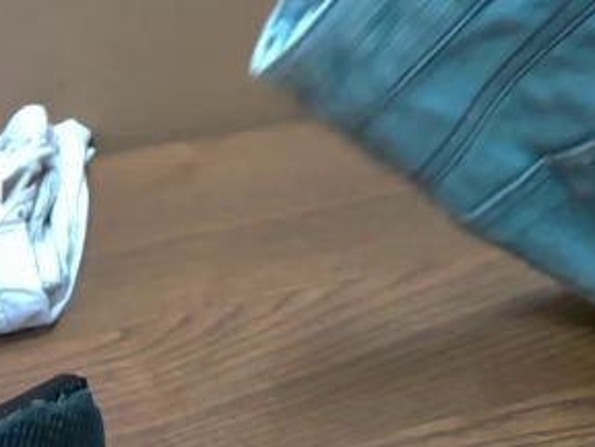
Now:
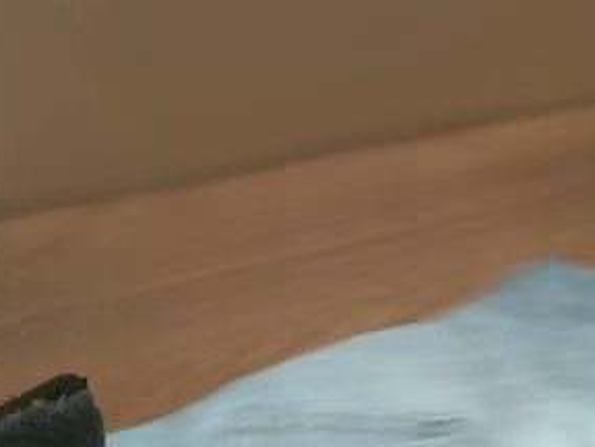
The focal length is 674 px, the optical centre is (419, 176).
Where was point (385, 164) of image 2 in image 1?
hidden
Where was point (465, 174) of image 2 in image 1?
hidden
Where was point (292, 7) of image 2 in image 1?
out of view
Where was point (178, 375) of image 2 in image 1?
[291, 304]
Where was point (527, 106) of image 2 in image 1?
out of view
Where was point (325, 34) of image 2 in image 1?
out of view
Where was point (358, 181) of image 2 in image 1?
hidden
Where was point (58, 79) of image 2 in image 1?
[179, 16]
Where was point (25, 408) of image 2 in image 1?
on the gripper
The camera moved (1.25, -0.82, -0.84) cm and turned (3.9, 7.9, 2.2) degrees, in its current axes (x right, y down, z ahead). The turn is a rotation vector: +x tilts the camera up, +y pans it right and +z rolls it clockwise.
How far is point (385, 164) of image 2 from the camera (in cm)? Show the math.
In image 1: hidden, so can't triangulate
Estimated depth ~ 62.2 cm
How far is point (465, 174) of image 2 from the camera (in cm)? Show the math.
In image 1: hidden, so can't triangulate
Estimated depth ~ 59.4 cm
